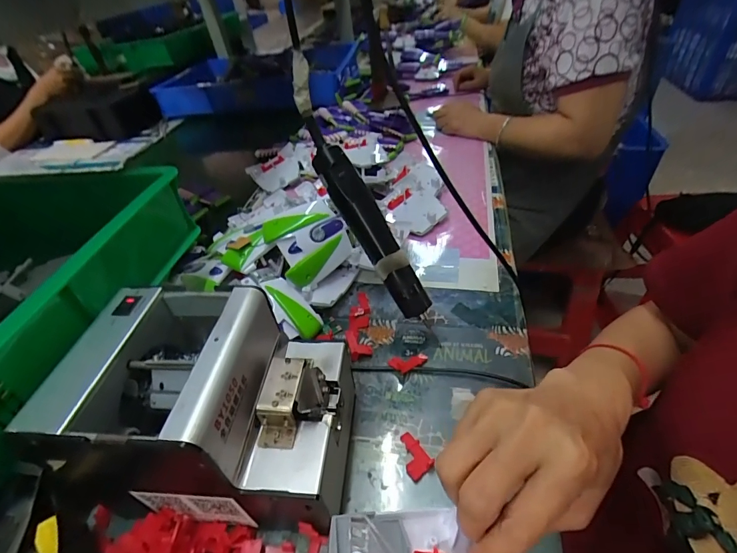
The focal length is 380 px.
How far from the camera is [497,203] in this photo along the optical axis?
1.998ft

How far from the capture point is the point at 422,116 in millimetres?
863

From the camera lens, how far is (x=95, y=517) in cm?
31.4

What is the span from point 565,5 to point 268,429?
713 millimetres

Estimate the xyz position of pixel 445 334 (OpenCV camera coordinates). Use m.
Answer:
(0.086, 0.064, 0.428)

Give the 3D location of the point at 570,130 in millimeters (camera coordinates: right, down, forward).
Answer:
(328, -237, 623)

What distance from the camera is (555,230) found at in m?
0.826

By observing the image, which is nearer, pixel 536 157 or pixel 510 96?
pixel 536 157

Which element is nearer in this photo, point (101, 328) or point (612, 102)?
point (101, 328)

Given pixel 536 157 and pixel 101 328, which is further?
pixel 536 157

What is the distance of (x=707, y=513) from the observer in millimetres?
223

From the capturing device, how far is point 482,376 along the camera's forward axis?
383 millimetres

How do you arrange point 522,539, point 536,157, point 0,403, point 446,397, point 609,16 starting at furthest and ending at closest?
1. point 536,157
2. point 609,16
3. point 446,397
4. point 0,403
5. point 522,539

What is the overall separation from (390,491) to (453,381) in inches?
4.75

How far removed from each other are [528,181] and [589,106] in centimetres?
17.9

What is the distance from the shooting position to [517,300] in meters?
0.453

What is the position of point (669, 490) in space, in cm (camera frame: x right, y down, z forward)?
(19.6, 13.9, 24.9)

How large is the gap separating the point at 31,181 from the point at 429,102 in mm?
816

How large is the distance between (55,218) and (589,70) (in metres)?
0.738

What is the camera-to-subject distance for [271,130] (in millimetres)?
999

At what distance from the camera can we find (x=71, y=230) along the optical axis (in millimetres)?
456

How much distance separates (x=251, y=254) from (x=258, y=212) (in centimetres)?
16.1

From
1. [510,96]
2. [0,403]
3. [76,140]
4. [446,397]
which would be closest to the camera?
[0,403]
